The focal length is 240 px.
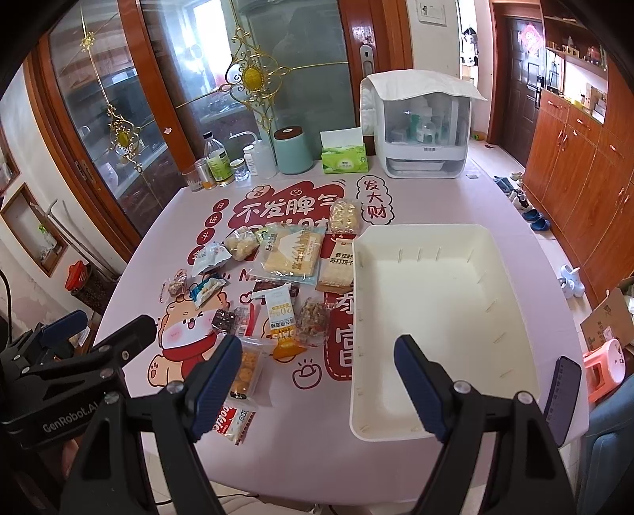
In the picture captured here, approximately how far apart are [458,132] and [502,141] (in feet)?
9.64

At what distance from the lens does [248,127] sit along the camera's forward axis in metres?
0.69

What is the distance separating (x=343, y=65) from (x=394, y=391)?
810 mm

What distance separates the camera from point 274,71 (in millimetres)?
533

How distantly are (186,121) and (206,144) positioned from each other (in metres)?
0.17

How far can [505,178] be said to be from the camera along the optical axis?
1.66m

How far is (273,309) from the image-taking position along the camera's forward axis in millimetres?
394

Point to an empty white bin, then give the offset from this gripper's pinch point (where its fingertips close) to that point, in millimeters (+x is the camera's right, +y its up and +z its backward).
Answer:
(440, 313), offset (200, -31, -230)

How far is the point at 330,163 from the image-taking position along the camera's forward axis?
0.64 m

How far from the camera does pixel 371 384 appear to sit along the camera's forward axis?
1.039 ft

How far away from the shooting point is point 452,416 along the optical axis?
0.06 m

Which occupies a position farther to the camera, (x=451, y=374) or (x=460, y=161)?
(x=460, y=161)

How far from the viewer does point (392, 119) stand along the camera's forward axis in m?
0.48

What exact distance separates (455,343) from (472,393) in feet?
1.00

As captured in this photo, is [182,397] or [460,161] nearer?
[182,397]

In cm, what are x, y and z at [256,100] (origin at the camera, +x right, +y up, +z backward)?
(-19.4, 54.4, -60.4)

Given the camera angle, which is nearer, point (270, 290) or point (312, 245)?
point (270, 290)

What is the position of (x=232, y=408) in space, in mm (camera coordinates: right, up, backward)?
(-127, -203, -306)

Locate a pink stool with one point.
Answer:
[606, 369]
